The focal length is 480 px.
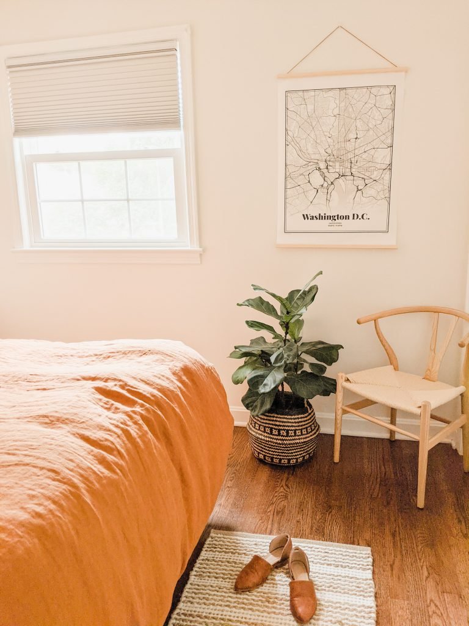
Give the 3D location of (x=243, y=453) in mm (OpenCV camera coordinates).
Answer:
(46, 730, 2525)

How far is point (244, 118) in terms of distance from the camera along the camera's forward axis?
255cm

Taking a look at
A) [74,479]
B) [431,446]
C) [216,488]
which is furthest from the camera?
[431,446]

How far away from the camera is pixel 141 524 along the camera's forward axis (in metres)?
1.13

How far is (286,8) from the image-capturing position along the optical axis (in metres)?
2.39

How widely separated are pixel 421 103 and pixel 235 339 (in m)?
1.54

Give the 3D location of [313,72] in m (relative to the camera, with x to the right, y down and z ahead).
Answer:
(0.39, -1.19, 2.41)

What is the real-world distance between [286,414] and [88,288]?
4.74 feet

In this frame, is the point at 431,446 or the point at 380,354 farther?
the point at 380,354

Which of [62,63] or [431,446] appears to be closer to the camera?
[431,446]

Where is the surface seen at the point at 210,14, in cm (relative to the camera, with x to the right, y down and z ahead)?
(-12, -153, 248)

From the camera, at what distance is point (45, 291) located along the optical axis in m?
3.03

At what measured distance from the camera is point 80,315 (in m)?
3.00

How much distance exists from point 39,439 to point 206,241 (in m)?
1.80

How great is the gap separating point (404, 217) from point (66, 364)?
5.83ft

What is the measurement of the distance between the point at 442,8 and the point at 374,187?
0.84 m

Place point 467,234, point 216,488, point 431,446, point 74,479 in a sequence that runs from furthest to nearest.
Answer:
1. point 467,234
2. point 431,446
3. point 216,488
4. point 74,479

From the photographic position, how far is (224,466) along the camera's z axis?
1.78 metres

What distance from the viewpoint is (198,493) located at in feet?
4.83

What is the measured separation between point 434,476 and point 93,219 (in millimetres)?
2345

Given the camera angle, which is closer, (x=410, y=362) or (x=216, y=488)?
(x=216, y=488)

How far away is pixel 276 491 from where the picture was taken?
217 centimetres

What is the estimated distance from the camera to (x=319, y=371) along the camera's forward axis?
7.82 feet
